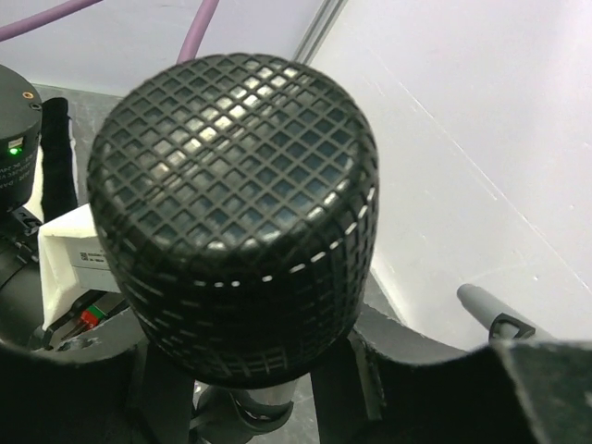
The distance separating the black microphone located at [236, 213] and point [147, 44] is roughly thirty inches.
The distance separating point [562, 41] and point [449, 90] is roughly six inches.
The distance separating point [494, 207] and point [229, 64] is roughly twenty-three inches.
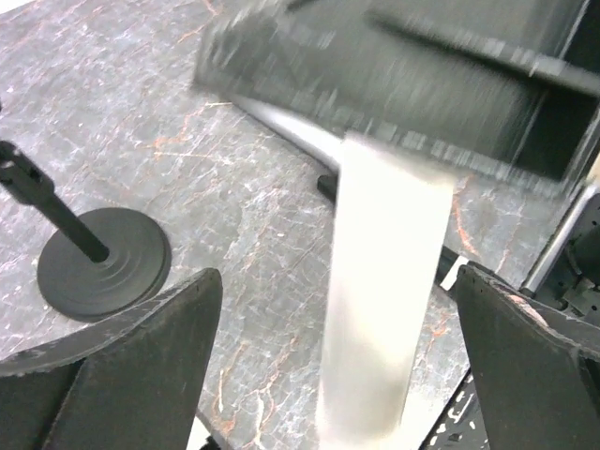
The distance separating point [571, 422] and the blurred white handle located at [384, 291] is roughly two inches.
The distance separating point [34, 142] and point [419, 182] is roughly nineteen inches.
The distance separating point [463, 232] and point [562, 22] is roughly fifteen inches.
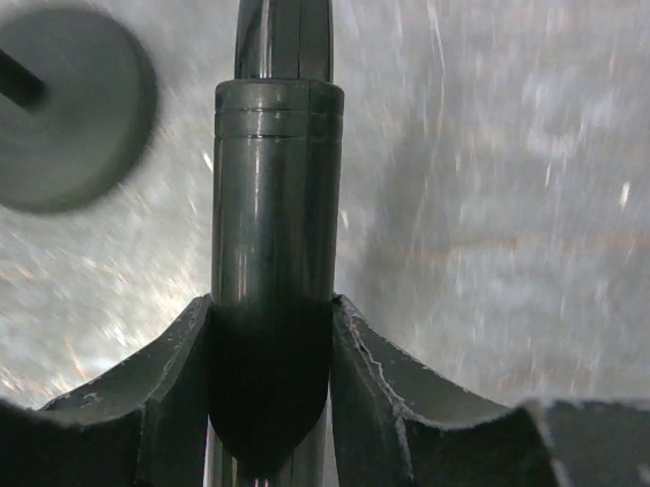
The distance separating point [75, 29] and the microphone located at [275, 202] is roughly eight inches.
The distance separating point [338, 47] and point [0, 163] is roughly seven inches.
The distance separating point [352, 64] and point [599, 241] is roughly five inches.
